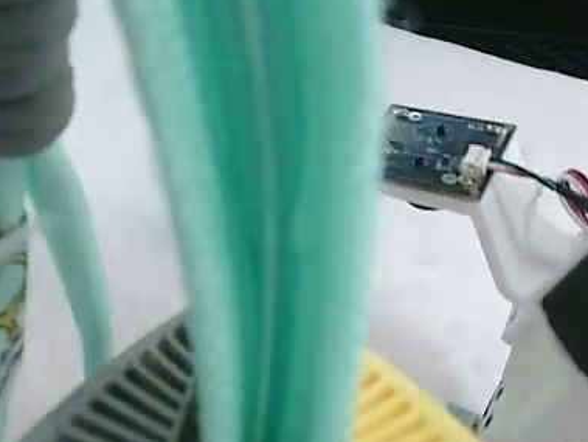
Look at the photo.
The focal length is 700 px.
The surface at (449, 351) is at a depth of 0.311 metres.
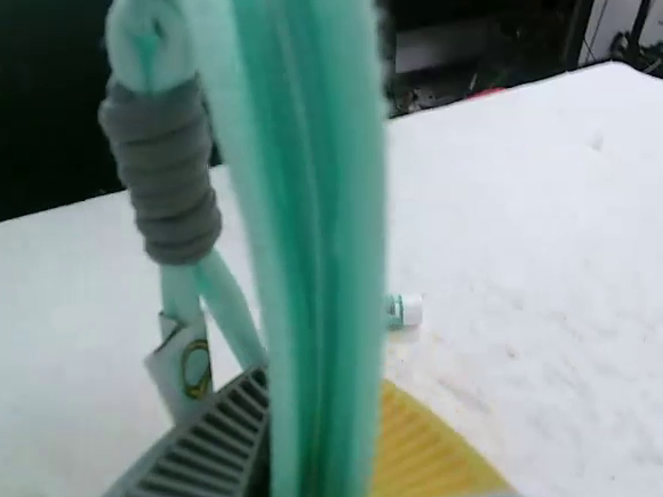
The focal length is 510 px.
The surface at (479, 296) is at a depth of 0.365 metres.
